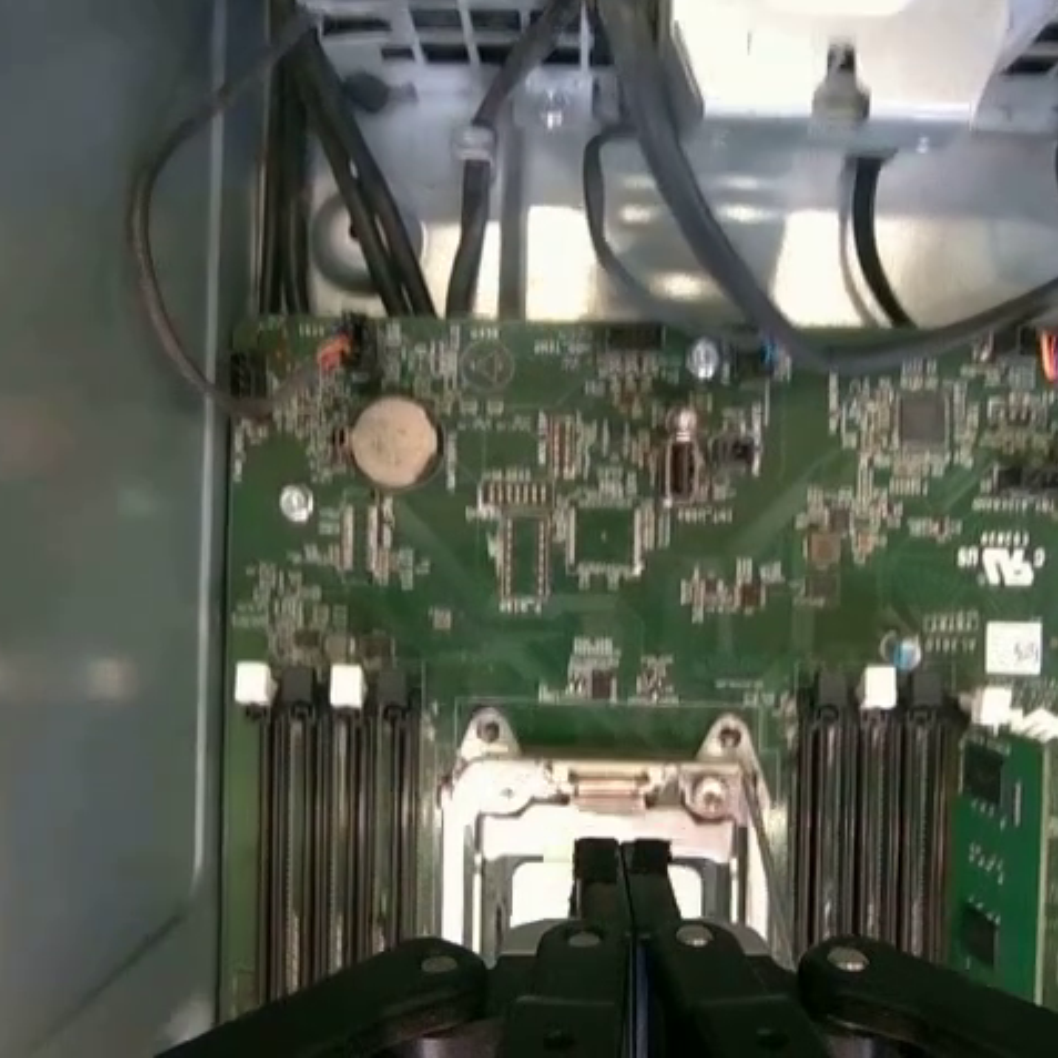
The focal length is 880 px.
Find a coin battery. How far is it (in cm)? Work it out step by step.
Pixel: (395, 438)
Edge pixels: (363, 410), (428, 474)
Size in pixels = √((428 − 363)² + (474 − 410)²) = 91 px
Actual size ≈ 2.1 cm
Depth = focal length × actual size ÷ size in pixels = 880 × 2.1 ÷ 91 = 20.3 cm
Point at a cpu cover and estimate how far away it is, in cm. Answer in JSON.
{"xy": [588, 777], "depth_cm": 19.9}
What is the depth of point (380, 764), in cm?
20.4
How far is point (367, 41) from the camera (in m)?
0.201
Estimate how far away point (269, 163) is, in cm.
22.0
